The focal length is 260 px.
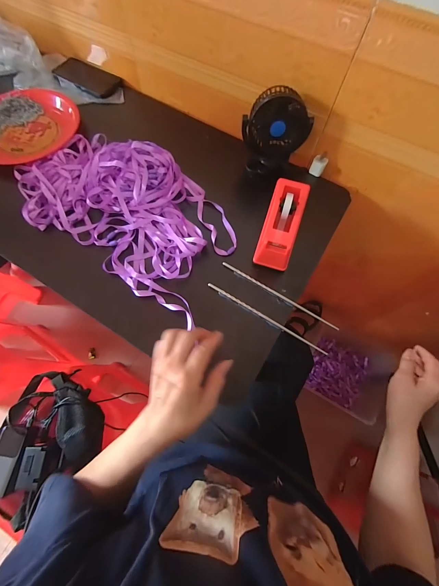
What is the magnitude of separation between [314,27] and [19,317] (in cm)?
143.3

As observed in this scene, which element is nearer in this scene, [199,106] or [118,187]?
[118,187]

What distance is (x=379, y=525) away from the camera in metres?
0.36

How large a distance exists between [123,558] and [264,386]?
1.121 feet

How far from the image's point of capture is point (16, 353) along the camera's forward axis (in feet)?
2.65

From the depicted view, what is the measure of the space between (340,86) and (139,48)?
44.3 cm

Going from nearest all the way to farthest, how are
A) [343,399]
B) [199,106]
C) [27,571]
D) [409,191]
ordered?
[27,571] → [409,191] → [199,106] → [343,399]

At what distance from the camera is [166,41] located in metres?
0.52

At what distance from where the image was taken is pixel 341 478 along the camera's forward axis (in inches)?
36.19

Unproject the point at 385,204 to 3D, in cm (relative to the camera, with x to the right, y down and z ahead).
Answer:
(36.5, -19.6, 56.5)

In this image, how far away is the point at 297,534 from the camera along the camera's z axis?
262 mm

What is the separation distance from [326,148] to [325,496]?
1093mm

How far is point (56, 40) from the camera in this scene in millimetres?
663

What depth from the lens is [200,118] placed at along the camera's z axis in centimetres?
61.9

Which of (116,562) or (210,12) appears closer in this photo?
(116,562)

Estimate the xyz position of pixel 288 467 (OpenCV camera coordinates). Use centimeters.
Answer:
(12.7, 32.0, 47.0)

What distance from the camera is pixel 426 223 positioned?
0.55 m

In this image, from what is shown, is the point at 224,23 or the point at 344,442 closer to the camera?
the point at 224,23

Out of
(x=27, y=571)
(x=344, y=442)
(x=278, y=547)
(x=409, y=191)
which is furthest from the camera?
(x=344, y=442)

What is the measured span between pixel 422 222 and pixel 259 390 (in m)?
0.50

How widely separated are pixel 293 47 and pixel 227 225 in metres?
0.30

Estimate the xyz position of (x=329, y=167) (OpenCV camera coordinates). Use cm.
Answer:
(23.9, -27.3, 55.5)

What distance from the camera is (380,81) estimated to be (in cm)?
39.8
